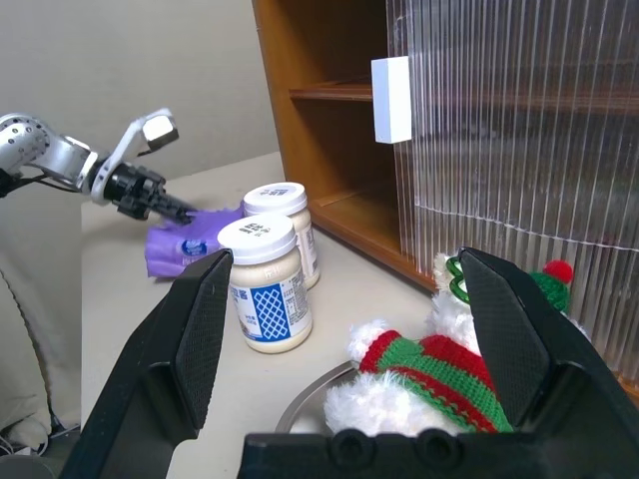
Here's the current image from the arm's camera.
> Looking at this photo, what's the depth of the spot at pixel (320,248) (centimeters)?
around 44.5 cm
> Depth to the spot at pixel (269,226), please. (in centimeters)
around 29.2 cm
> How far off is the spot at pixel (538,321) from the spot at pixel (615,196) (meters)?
around 0.158 m
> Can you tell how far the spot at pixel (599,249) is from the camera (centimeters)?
around 20.3 cm
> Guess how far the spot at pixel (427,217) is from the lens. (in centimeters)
around 30.3 cm
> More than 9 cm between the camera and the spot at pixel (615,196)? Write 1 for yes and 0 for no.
1
